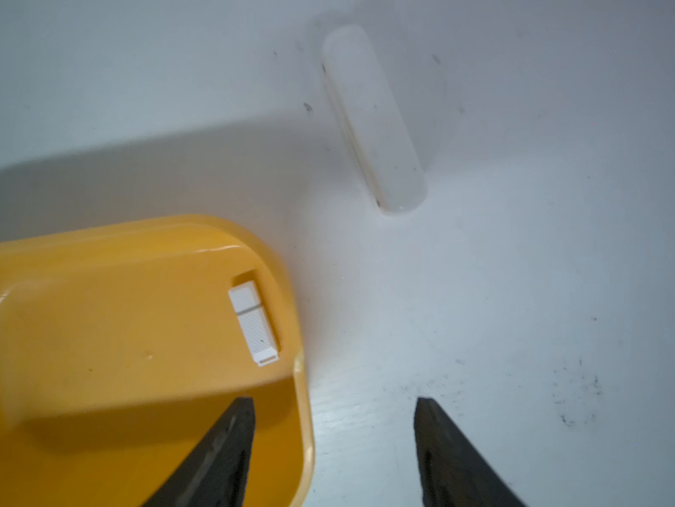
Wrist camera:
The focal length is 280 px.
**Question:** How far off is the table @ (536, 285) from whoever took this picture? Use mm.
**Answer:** Around 206 mm

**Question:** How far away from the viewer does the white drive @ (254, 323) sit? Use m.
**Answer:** Around 0.195 m

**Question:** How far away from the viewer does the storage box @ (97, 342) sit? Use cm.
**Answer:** Around 19.8 cm

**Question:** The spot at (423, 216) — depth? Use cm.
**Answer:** Around 20.0 cm

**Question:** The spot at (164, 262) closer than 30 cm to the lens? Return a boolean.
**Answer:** True

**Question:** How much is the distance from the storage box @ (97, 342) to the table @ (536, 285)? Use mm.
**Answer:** Around 316 mm

